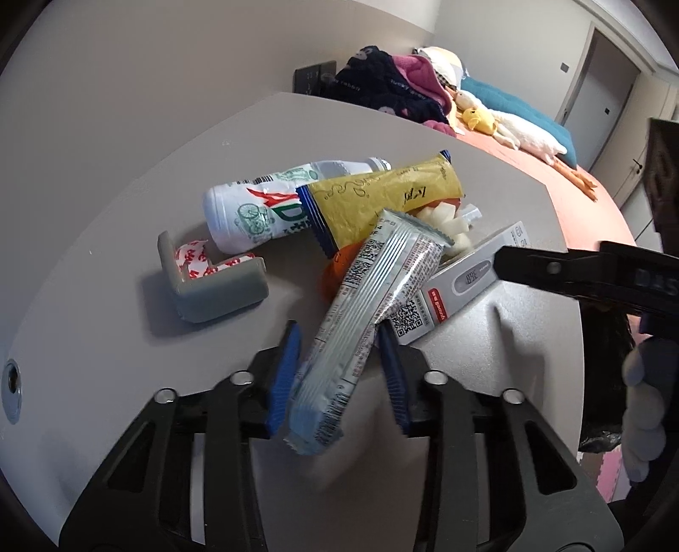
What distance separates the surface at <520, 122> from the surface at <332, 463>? My estimate is 176.4 centimeters.
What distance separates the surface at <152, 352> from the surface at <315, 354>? My estimate is 10.8 centimeters.
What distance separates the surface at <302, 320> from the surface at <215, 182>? My estimate is 16.3 centimeters.
